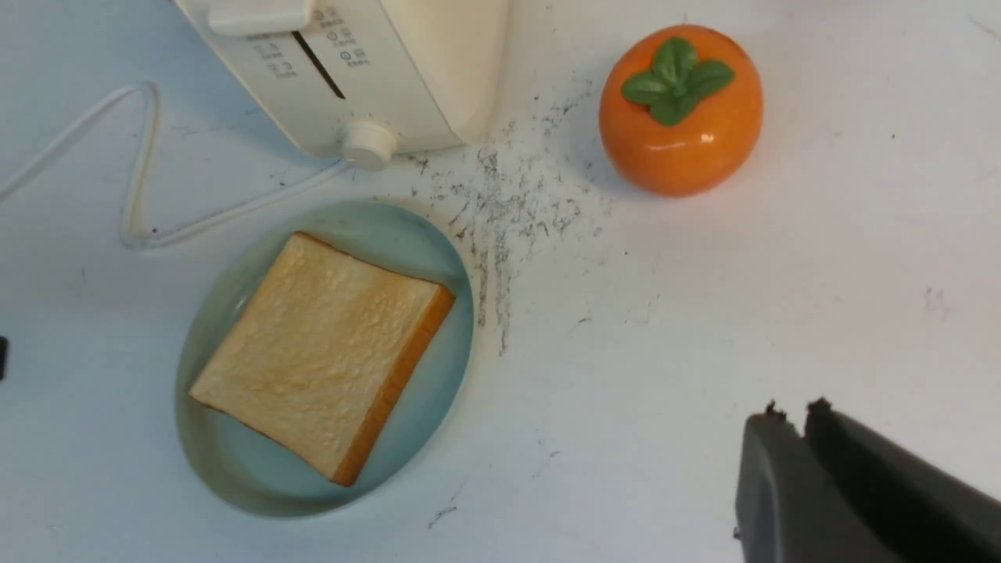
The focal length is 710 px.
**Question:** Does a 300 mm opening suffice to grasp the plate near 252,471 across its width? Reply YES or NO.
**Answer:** YES

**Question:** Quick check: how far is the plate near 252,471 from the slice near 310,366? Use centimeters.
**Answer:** 6.8

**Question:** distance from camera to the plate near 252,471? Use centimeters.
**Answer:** 40.1

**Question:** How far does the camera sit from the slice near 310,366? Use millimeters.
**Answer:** 401

